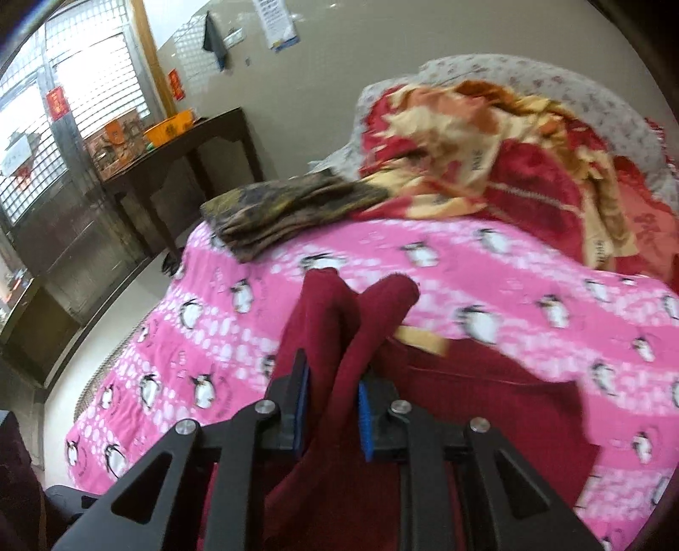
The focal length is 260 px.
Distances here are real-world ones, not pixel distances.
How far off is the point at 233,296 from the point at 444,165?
18.26 inches

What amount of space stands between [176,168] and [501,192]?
226.3 centimetres

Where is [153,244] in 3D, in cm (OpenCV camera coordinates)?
(-145.0, -37.6, 179.9)

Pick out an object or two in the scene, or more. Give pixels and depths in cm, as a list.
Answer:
- blanket (488, 263): 27.8 cm
- dark wooden side table (178, 144): 108.1 cm
- red garment (467, 390): 17.7 cm
- folded brown patterned cloth (289, 212): 33.9 cm

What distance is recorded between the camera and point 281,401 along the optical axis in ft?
0.266

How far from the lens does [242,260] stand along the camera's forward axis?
316 millimetres

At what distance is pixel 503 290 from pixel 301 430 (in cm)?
28.4

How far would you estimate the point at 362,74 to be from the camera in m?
0.848

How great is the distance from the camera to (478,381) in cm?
18.0

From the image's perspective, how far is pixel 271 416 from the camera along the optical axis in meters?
0.073

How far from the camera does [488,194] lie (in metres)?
0.457

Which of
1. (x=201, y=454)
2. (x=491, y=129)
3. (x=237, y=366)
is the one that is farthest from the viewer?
(x=491, y=129)

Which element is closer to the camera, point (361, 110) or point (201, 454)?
point (201, 454)

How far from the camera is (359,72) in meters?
0.843

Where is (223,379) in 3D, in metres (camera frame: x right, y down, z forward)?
(-0.131, 0.113, 0.295)

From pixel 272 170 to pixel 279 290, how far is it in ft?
5.031

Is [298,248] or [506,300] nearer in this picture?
[506,300]

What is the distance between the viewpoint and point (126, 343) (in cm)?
37.4
